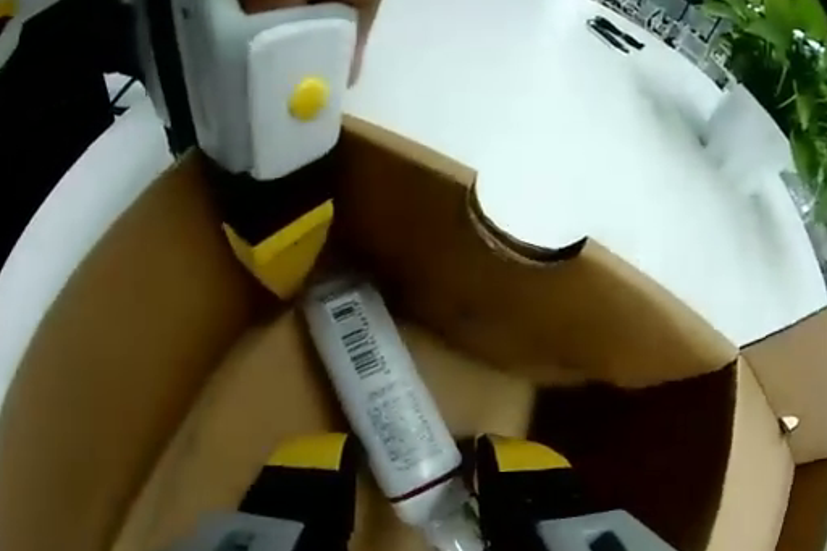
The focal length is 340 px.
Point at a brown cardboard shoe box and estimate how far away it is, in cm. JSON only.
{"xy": [163, 375], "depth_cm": 9.5}
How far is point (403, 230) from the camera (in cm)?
9.6
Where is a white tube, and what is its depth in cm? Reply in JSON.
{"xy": [394, 416], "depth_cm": 10.6}
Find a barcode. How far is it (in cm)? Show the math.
Location: (348, 311)
Endpoints: (342, 299), (372, 374)
Span in the image = sqrt((372 - 342)**2 + (374 - 299)**2) = 81 px
True span ~ 2.9 cm
Distance from the camera = focal length * true span / span in the image = 340 * 2.9 / 81 = 12.2 cm
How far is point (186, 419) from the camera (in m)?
0.12
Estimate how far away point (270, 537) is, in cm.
5.1
